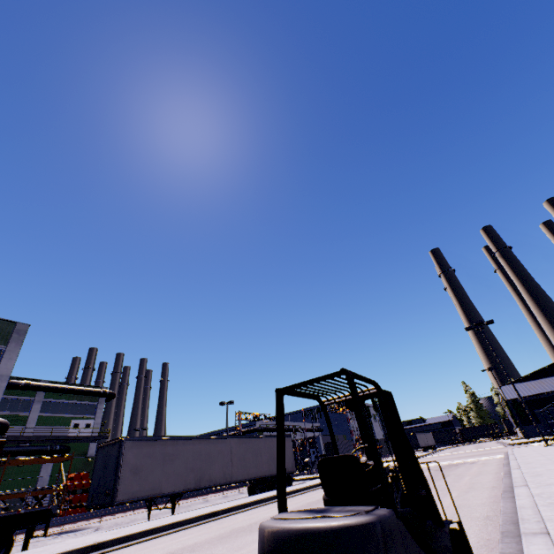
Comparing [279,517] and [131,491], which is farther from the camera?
[131,491]

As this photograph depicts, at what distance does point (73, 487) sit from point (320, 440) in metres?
56.8

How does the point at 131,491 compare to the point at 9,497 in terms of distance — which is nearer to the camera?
the point at 131,491

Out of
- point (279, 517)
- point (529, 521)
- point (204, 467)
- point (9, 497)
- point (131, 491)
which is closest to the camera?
point (279, 517)

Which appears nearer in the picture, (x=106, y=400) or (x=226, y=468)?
(x=226, y=468)

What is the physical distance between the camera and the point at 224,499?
2233 cm

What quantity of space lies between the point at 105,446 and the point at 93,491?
1.98 metres

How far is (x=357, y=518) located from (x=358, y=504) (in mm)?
702

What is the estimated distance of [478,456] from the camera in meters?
26.7

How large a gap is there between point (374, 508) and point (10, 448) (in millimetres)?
45426

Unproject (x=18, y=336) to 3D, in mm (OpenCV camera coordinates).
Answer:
(-22901, 5331, 24858)

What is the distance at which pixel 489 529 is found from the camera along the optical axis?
18.0ft

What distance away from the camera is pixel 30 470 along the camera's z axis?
27.7m

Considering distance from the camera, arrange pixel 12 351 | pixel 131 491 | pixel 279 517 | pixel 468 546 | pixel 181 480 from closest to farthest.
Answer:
pixel 279 517 < pixel 468 546 < pixel 131 491 < pixel 181 480 < pixel 12 351

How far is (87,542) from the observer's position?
911cm

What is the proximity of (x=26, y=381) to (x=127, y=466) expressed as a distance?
32.2 metres

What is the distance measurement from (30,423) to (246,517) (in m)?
38.7

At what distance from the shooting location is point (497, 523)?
19.1ft

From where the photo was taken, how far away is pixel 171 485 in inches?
608

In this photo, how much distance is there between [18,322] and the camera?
25251mm

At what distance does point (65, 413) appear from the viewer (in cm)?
3857

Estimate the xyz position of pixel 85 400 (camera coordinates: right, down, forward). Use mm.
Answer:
(-28023, 18193, 40956)

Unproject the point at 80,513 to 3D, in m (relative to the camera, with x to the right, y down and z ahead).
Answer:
(-15.29, 18.51, 21.80)
